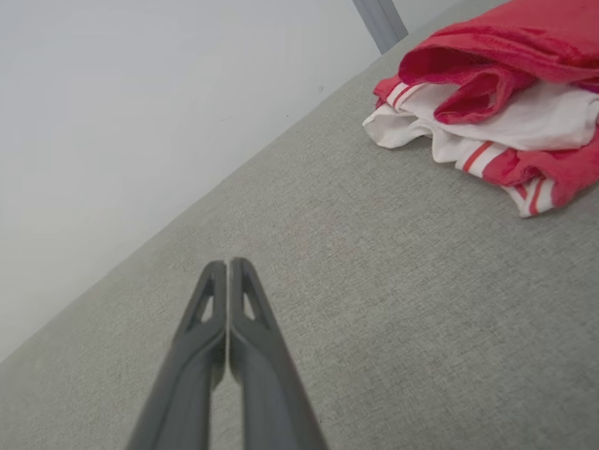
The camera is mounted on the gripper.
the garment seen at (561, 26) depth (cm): 21
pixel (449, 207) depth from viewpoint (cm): 24
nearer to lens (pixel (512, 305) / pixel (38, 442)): pixel (512, 305)
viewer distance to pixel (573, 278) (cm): 18
